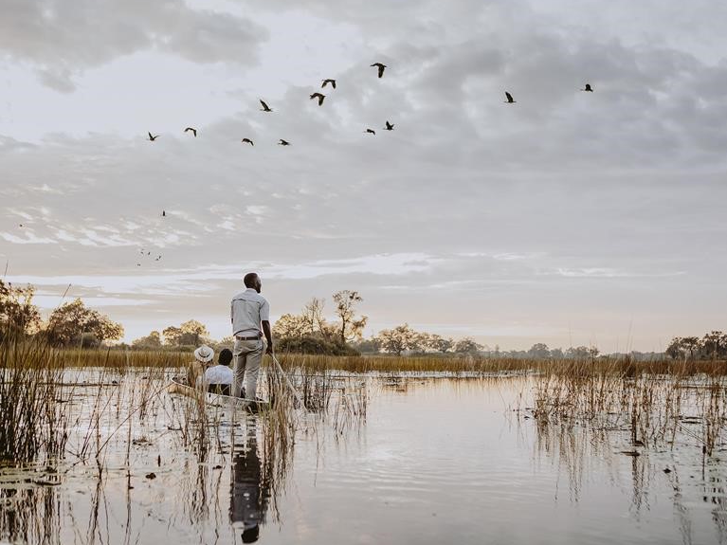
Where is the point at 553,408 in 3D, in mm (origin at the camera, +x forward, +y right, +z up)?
(14198, 4156, -2996)

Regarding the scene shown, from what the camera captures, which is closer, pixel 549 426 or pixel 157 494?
pixel 157 494

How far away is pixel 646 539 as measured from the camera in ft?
17.1

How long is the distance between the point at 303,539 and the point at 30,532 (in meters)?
2.06

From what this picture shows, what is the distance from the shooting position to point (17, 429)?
7.01m

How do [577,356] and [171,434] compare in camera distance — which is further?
[577,356]

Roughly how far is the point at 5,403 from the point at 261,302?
18.8 ft

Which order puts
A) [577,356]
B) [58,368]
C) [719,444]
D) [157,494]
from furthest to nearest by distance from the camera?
[577,356] → [719,444] → [58,368] → [157,494]

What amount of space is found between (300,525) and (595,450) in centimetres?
573

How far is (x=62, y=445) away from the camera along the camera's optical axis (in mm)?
7635

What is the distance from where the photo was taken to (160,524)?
17.2ft

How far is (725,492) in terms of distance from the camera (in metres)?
6.88

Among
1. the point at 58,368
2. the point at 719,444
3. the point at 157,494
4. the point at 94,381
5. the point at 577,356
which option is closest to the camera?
the point at 157,494

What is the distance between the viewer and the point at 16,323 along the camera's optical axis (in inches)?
280

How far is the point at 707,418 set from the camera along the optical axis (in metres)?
9.91

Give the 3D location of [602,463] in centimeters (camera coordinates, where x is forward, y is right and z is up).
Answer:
(852, 314, -251)

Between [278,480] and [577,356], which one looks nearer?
[278,480]

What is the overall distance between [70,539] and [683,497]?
577 centimetres

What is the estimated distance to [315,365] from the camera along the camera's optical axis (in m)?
17.2

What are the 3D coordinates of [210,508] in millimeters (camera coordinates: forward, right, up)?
(5689, -1339, -2073)

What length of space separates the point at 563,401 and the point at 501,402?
3.84 m

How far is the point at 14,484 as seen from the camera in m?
6.14

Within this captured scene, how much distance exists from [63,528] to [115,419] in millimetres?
7117
